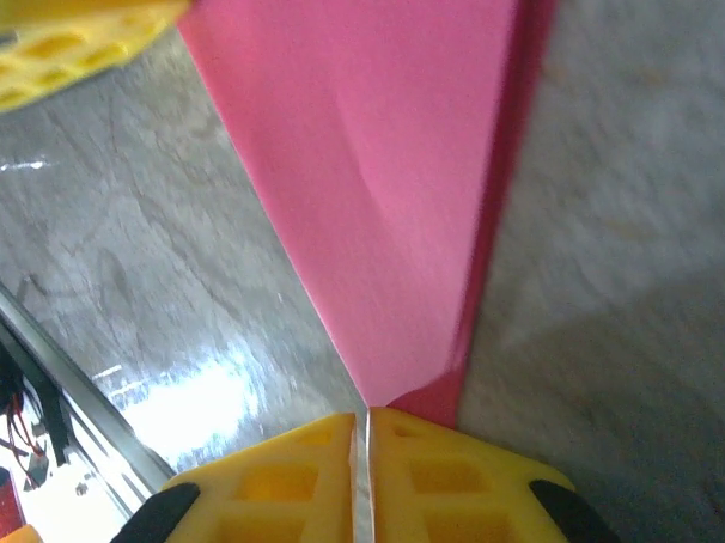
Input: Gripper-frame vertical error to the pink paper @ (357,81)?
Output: Up: 65 millimeters
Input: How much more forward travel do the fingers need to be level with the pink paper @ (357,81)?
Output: Around 10 millimeters
